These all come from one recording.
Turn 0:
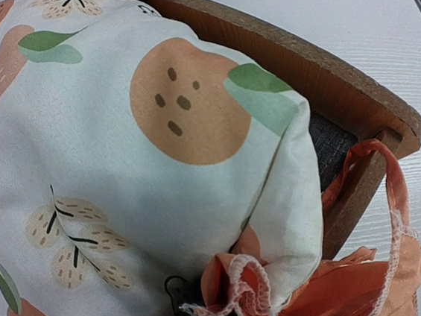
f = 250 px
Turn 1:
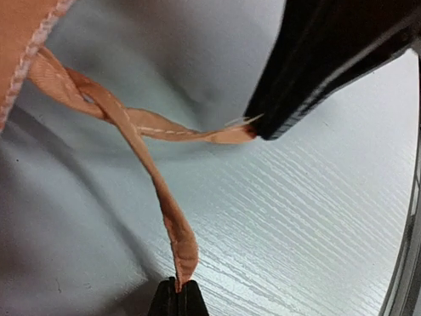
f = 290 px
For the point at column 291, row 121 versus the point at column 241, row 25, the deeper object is the point at column 241, row 25.
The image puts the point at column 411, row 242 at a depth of 148 mm.
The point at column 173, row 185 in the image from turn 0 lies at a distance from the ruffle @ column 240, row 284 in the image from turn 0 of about 34 mm.
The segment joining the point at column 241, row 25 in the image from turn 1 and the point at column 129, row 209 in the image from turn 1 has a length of 122 mm.
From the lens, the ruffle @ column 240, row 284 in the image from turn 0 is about 63 mm away.
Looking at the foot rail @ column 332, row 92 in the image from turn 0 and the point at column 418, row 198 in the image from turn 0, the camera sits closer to the foot rail @ column 332, row 92 in the image from turn 0.
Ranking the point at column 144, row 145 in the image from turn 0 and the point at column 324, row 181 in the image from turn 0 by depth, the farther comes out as the point at column 324, row 181 in the image from turn 0.
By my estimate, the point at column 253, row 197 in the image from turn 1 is 124 mm from the camera.
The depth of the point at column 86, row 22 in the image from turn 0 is 81 mm.
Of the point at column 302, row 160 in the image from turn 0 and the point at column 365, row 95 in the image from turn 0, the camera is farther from the point at column 365, row 95 in the image from turn 0.
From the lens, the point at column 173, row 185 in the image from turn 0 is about 74 mm away.
